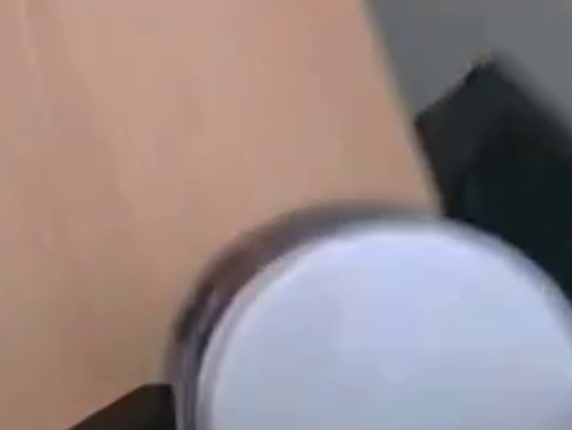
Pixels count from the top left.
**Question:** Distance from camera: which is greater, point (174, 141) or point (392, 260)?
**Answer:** Point (174, 141)

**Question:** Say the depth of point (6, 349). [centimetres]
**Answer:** 20.6 centimeters

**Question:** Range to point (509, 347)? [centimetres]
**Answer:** 10.1 centimeters

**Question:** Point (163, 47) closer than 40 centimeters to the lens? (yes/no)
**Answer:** Yes

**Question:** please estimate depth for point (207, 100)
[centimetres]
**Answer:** 22.0 centimeters

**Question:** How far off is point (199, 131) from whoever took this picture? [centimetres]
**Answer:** 21.9 centimeters

